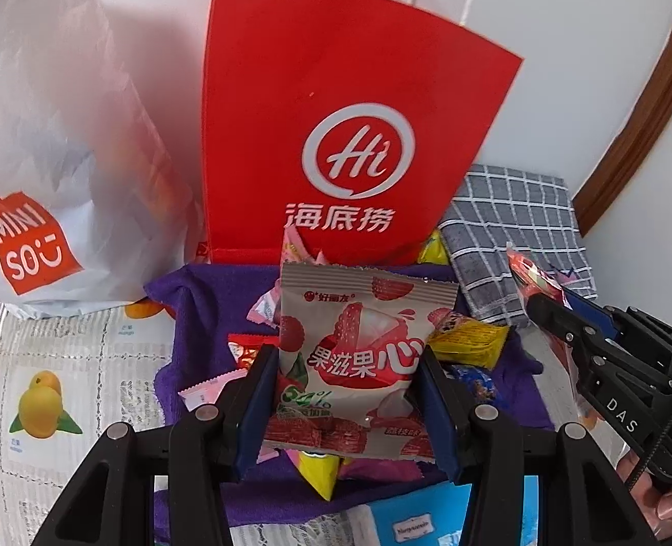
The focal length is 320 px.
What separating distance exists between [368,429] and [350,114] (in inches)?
7.22

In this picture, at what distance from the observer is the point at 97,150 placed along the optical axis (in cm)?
13.7

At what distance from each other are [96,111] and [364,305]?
0.617 feet

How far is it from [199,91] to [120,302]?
21.0 cm

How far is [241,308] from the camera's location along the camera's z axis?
0.278 meters

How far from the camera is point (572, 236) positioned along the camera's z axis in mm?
441

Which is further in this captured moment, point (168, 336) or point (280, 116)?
point (168, 336)

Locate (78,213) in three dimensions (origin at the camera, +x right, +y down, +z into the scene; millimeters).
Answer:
(-167, -38, 151)

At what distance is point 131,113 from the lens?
171mm

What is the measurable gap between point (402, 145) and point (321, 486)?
9.76 inches

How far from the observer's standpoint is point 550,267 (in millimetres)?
387

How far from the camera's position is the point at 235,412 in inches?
2.91

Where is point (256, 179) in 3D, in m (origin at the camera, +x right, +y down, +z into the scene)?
(-0.058, -0.068, 0.217)

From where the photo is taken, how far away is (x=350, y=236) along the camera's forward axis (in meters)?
0.288

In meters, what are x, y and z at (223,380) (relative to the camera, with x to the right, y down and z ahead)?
(-0.081, 0.077, 0.207)

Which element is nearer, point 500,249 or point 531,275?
point 531,275

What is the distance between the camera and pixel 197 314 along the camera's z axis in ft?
0.820

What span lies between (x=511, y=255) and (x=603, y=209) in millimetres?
566

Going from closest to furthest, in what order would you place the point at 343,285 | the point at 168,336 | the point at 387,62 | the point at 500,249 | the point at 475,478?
the point at 475,478
the point at 343,285
the point at 387,62
the point at 168,336
the point at 500,249

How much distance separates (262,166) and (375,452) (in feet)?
0.621

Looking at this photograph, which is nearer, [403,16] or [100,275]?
[403,16]

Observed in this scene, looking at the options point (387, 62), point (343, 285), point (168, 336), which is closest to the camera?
point (343, 285)

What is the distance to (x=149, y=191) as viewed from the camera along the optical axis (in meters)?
0.204
